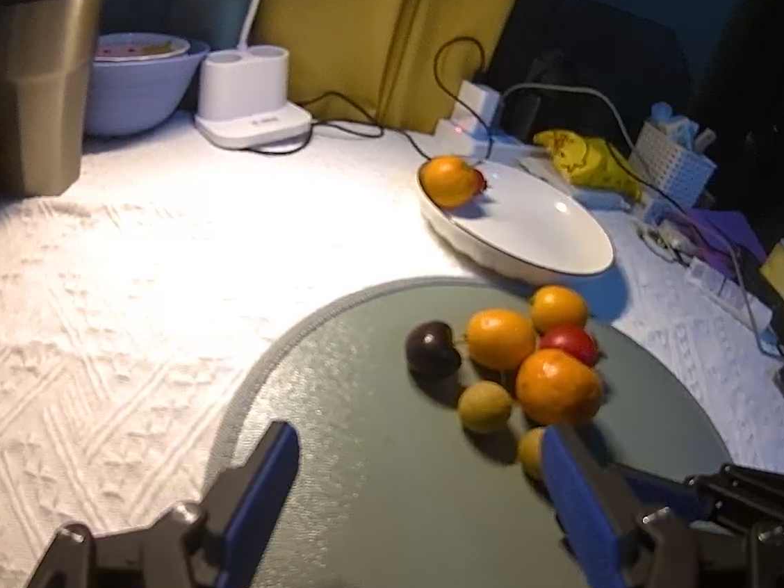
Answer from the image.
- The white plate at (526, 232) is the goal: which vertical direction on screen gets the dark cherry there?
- up
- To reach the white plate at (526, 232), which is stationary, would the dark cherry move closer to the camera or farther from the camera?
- farther
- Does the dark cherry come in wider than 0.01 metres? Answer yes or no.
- yes
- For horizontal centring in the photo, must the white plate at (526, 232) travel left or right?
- left
